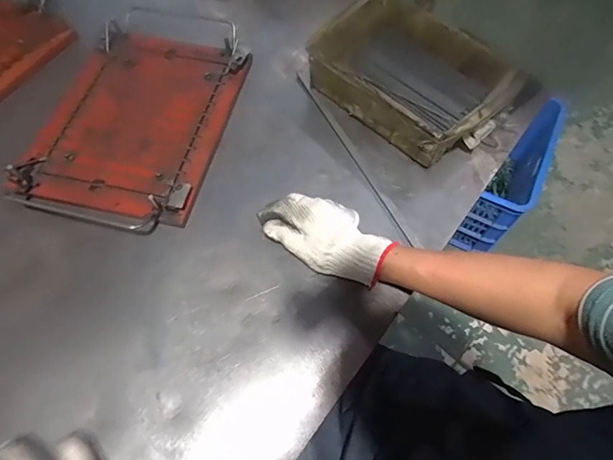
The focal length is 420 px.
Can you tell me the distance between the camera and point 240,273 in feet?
1.669

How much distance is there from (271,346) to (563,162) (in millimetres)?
1336

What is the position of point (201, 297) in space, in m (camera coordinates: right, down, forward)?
(-0.122, 0.079, 0.497)

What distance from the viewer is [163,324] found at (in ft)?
1.579

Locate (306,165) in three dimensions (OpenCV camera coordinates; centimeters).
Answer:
(0.1, -8.7, 56.8)

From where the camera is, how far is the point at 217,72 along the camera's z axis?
625mm

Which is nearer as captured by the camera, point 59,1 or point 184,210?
point 184,210

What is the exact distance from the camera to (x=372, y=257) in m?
0.458

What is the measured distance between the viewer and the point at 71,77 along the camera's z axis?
0.633 meters

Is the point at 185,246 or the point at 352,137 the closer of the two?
the point at 185,246

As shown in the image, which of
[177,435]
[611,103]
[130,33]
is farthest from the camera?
[611,103]

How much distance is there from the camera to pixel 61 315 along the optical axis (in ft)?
1.604

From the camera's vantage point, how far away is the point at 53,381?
0.461 metres

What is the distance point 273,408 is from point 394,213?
26.7cm

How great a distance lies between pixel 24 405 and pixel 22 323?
0.088m

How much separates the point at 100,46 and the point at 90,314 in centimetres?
41.9

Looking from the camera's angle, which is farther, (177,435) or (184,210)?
(184,210)

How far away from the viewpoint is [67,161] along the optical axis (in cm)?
56.6

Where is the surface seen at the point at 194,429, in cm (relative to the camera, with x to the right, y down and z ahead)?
(-11.4, 20.3, 44.2)

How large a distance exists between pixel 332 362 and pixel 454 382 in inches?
7.30

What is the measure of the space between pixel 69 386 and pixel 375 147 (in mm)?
460

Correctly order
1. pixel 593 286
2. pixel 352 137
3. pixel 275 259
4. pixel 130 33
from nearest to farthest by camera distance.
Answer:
pixel 593 286, pixel 275 259, pixel 352 137, pixel 130 33

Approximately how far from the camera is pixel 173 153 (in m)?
0.569
